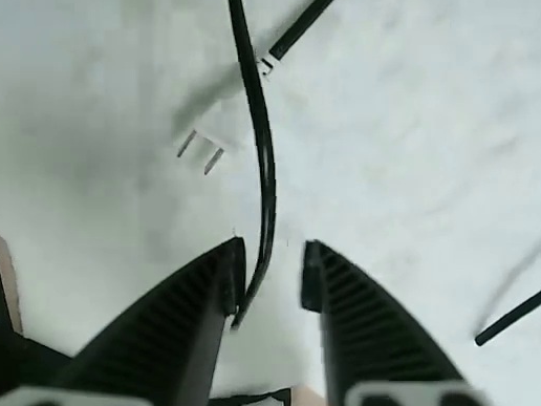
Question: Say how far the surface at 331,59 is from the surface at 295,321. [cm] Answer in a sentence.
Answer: The actual distance between the surface at 331,59 and the surface at 295,321 is close to 12.6 centimeters.

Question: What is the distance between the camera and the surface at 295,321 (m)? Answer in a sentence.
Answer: The surface at 295,321 lies at roughly 0.231 meters from the camera.

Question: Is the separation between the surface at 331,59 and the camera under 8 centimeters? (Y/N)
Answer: N

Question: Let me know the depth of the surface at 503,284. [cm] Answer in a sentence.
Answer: Relative to the camera, the surface at 503,284 sits at a depth of 21.6 centimeters.

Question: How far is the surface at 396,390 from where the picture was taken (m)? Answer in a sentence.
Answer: Measured from the camera, the surface at 396,390 is 0.078 meters away.

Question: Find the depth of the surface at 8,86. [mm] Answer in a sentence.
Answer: The surface at 8,86 has a depth from the camera of 180 millimeters.

